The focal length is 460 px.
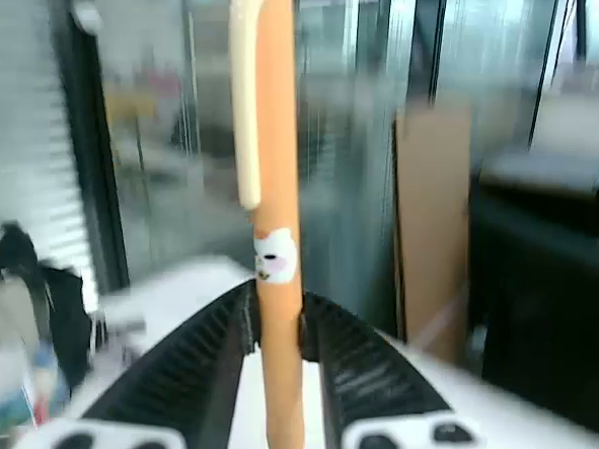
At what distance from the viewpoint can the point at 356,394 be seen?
0.088 metres

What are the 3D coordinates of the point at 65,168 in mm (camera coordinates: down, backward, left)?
(-77, -635, 322)

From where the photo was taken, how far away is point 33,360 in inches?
15.94

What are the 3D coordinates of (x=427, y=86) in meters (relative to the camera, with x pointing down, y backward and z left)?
(-0.340, -1.125, -0.315)

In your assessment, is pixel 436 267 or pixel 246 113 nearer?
pixel 246 113

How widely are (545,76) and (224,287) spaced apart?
1.423m

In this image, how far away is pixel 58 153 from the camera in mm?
625

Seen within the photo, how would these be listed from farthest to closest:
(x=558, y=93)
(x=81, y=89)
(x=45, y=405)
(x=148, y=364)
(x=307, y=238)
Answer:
(x=558, y=93)
(x=307, y=238)
(x=81, y=89)
(x=45, y=405)
(x=148, y=364)

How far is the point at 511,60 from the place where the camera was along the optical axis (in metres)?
1.363

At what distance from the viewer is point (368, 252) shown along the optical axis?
3.751ft

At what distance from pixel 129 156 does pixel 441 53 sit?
80.6 cm

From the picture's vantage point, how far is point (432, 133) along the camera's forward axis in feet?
3.578

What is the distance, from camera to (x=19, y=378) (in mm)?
377

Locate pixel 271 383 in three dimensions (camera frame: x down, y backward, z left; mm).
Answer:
(46, -131, 8)

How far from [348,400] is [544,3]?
1.684 metres

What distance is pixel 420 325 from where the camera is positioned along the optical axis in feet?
3.906

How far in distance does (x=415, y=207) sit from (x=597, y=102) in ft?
3.035

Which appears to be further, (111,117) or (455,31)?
(455,31)

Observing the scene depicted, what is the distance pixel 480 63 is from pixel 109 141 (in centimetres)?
102.1

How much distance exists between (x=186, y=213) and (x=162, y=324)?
23.5 cm

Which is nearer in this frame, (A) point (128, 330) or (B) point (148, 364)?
(B) point (148, 364)

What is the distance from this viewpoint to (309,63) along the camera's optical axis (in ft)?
2.851

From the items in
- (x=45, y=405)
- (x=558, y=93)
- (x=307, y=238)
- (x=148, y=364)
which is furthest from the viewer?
(x=558, y=93)
